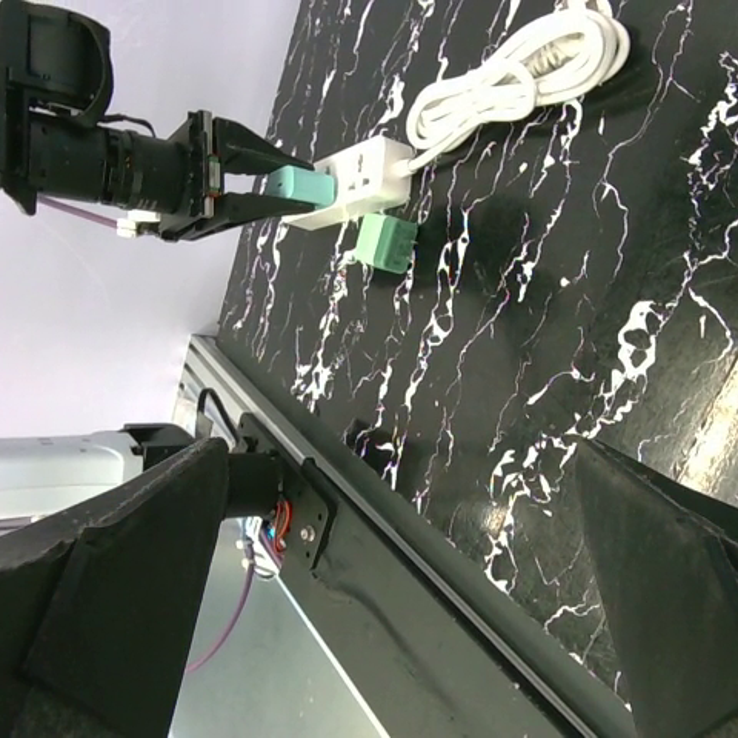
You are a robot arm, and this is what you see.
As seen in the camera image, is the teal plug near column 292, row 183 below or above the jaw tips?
above
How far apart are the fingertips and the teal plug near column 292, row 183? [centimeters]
39.4 centimetres
